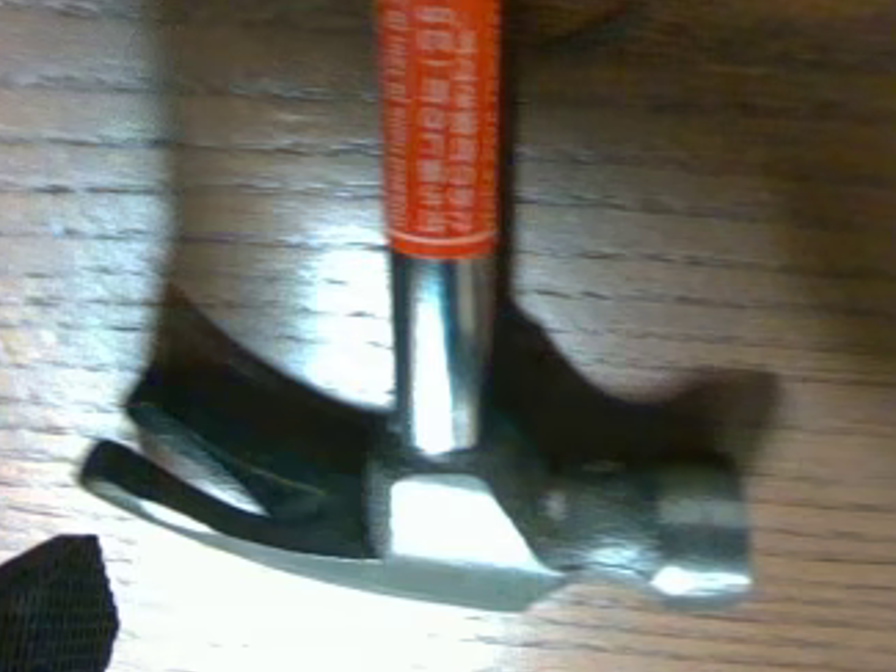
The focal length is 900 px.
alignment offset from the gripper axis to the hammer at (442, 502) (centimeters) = left 0.8, then up 1.5
